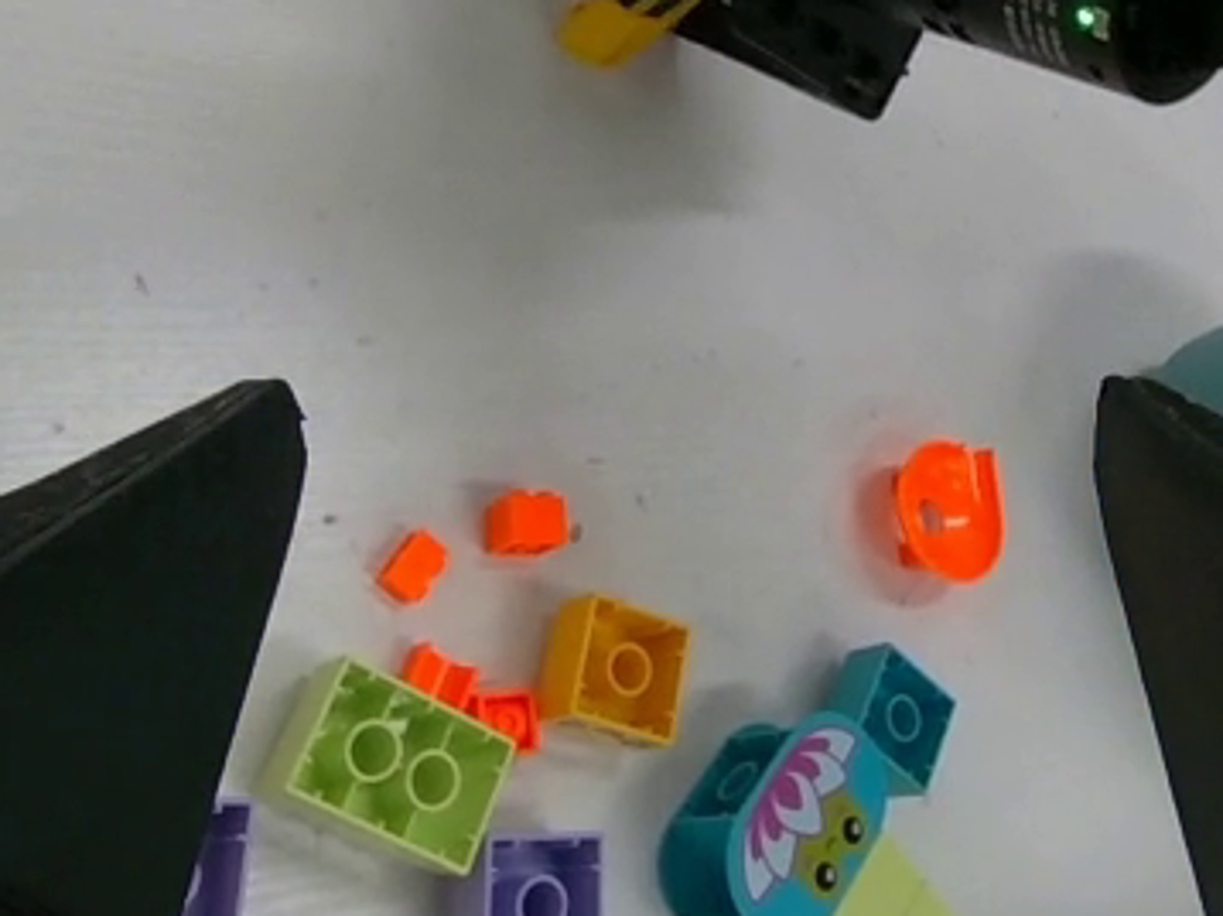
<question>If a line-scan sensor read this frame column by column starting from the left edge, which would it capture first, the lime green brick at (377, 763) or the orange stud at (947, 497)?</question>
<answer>The lime green brick</answer>
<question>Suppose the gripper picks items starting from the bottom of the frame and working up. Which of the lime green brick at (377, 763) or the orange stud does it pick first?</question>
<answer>The lime green brick</answer>
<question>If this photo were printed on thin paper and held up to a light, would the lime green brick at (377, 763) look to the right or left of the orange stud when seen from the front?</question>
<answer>Left</answer>
